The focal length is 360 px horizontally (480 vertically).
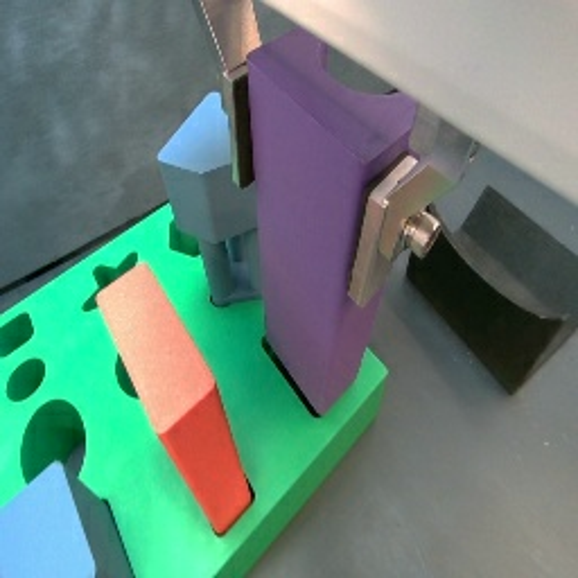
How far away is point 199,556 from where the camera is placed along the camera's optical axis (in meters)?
0.190

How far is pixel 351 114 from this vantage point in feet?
0.381

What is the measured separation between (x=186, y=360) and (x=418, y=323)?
9.57 inches

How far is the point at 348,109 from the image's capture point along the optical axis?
117 millimetres

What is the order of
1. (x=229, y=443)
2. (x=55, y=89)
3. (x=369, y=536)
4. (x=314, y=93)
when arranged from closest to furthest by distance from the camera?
(x=314, y=93)
(x=229, y=443)
(x=369, y=536)
(x=55, y=89)

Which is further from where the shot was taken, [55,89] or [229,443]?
[55,89]

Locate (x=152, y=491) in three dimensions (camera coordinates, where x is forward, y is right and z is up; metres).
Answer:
(0.208, -0.077, -0.089)

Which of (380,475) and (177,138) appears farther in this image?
(380,475)

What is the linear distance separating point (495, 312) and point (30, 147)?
45.0 cm

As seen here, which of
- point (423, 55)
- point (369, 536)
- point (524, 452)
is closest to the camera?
point (423, 55)

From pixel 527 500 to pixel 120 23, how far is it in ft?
1.639

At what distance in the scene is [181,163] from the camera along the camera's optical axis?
0.197 metres

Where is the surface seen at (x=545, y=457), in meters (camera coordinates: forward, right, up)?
(0.254, 0.191, -0.090)

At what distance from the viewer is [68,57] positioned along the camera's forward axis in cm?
37.1

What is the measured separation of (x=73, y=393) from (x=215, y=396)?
167 millimetres

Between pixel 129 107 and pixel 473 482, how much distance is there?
1.392 ft

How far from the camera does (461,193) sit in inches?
15.84

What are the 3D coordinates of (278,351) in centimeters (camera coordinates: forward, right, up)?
(24.5, -0.2, -3.1)

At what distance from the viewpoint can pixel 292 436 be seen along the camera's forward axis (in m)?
0.221

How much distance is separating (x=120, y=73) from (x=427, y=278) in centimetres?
36.2

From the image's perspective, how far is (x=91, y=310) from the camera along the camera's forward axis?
0.958 feet

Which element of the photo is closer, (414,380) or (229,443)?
(229,443)

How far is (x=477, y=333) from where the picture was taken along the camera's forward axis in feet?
0.942
